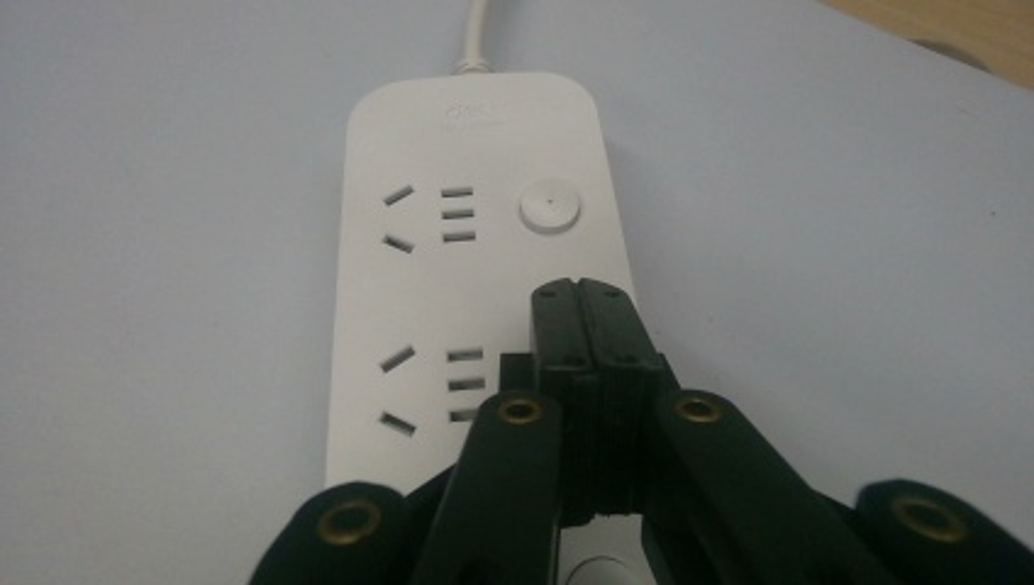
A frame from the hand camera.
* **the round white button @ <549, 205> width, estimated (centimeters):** 1.4
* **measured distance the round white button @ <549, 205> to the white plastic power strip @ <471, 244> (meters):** 0.021
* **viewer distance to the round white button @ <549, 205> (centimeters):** 12.7
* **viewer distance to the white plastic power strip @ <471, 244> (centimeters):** 12.4
